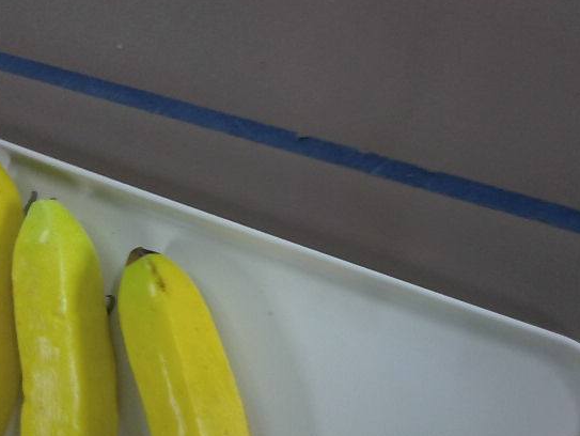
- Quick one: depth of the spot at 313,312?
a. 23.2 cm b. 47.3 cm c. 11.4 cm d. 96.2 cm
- a
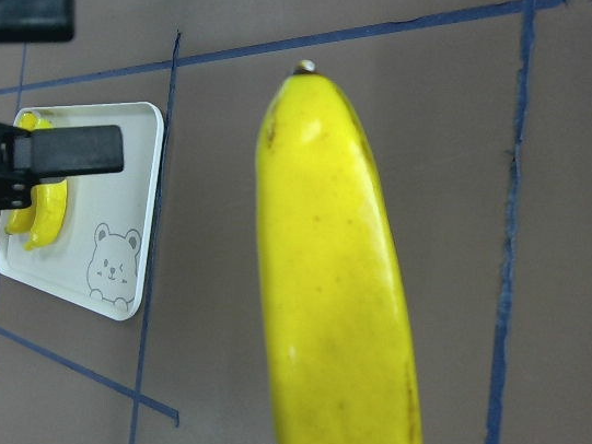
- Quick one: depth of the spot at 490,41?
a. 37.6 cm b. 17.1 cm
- a
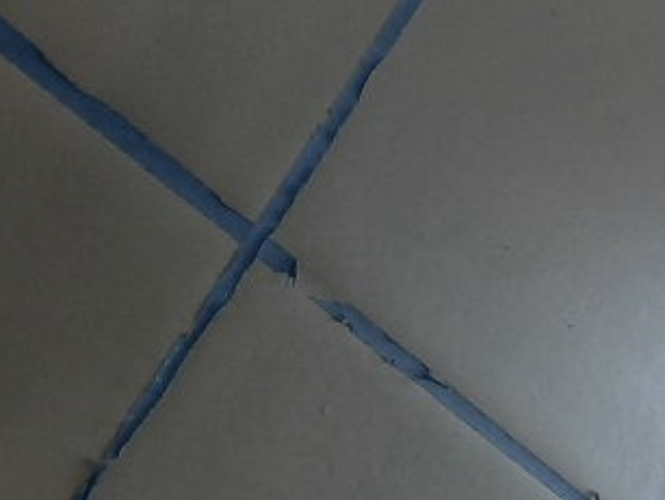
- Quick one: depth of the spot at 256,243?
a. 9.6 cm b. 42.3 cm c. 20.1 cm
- b
